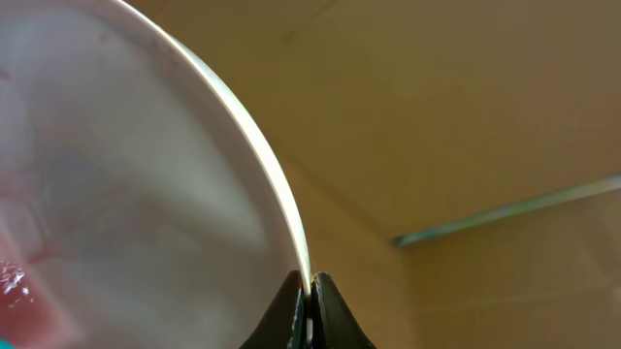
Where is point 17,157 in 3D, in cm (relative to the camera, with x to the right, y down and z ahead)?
(-12.3, -0.7, 13.2)

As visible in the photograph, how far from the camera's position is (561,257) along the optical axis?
27.88 inches

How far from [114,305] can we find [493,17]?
51.3 centimetres

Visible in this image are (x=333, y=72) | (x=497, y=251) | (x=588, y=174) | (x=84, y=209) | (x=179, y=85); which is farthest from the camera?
(x=497, y=251)

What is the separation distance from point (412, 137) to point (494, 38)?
0.210 m

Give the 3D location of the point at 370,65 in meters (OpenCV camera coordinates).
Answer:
(0.097, -0.168, 0.489)

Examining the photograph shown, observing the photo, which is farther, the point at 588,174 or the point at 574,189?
the point at 574,189

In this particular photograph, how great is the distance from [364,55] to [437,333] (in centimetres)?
70.8

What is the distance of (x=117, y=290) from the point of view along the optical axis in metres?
0.135

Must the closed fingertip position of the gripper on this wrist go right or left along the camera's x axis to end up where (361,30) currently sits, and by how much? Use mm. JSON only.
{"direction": "right", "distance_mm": 77}

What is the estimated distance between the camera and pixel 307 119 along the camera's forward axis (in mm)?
589

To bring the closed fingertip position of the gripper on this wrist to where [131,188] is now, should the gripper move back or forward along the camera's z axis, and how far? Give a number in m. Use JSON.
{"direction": "forward", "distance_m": 0.026}

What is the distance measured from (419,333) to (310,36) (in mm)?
769

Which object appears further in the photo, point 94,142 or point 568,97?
point 568,97

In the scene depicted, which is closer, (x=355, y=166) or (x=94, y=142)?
(x=94, y=142)

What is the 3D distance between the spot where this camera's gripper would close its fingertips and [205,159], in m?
0.054

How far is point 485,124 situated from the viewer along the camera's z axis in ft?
1.844

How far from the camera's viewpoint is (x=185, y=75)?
100mm

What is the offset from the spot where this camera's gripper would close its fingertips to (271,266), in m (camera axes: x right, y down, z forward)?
(-0.012, -0.003, 0.013)

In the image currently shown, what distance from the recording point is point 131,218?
0.125 metres

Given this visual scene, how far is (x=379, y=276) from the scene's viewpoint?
770 mm

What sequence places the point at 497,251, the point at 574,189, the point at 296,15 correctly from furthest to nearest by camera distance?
the point at 497,251 → the point at 574,189 → the point at 296,15

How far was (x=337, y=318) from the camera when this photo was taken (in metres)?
0.065

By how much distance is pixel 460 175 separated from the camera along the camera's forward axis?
68.2 centimetres

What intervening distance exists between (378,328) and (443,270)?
0.287 m

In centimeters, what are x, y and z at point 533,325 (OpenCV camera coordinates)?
(49.8, 33.6, 68.7)

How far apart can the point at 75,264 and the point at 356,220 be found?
698 mm
